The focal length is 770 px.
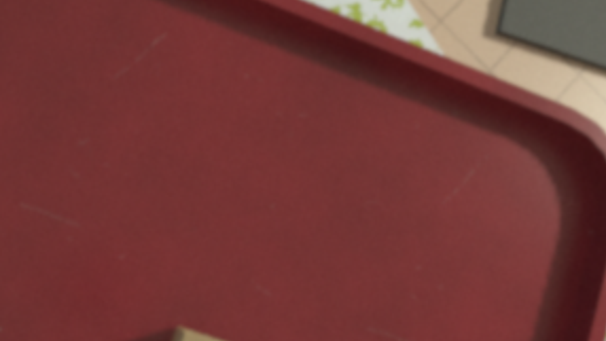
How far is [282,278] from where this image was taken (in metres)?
0.30

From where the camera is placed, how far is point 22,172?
0.28 m

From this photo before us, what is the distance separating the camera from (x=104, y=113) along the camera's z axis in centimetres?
28.8

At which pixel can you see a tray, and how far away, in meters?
[151, 204], 0.288 meters

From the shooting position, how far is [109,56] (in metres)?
0.29
